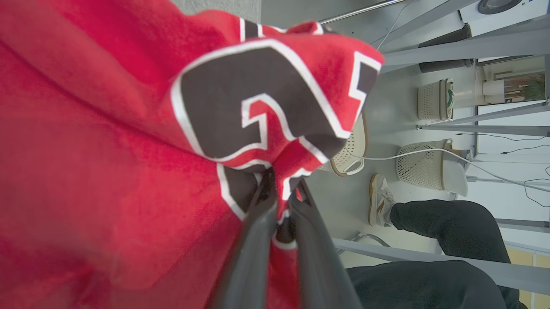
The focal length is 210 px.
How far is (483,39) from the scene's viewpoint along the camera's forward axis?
1.733ft

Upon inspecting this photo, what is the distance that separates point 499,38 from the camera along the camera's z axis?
0.504 metres

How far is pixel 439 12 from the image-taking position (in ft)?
2.307

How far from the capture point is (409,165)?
1.157 metres
